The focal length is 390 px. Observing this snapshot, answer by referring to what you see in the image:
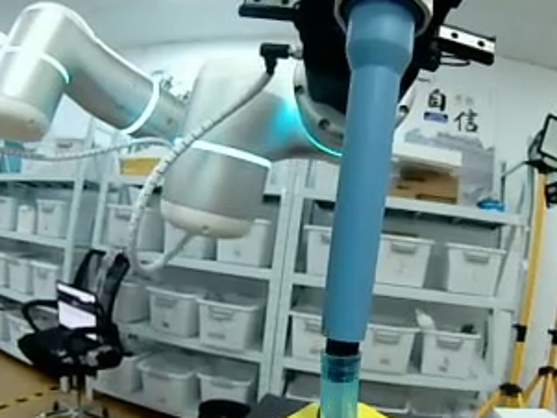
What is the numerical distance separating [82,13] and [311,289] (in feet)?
9.040

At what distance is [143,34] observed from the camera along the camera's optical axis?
287.8cm

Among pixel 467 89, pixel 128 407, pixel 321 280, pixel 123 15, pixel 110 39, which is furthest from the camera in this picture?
pixel 110 39

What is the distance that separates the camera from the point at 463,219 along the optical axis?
1855 mm

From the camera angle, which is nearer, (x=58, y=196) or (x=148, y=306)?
(x=148, y=306)

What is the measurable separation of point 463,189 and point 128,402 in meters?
2.487

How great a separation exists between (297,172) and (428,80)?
1212 mm

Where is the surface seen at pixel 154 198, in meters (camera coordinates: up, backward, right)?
(0.088, -2.650, -0.870)

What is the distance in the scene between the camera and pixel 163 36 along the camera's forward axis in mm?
2895

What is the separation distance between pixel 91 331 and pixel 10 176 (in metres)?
1.758

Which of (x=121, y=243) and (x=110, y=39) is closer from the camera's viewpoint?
(x=121, y=243)

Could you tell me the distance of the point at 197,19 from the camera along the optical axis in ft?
8.644

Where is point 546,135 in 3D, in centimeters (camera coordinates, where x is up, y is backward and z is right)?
(37.3, -143.4, 117.4)

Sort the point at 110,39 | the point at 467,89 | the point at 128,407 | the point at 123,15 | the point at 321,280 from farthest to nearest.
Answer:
1. the point at 110,39
2. the point at 123,15
3. the point at 467,89
4. the point at 128,407
5. the point at 321,280

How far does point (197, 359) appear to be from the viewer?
2147 millimetres

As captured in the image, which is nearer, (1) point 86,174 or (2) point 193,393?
(2) point 193,393

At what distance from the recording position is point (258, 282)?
2.233m

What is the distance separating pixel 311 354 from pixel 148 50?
272.1 centimetres

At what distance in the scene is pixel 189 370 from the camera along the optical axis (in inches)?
77.78

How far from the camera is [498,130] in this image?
2224 mm

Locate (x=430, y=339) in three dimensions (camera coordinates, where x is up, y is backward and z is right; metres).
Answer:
(-0.602, -1.650, 0.702)

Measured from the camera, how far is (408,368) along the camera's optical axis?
66.74 inches

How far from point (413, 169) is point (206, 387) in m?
1.642
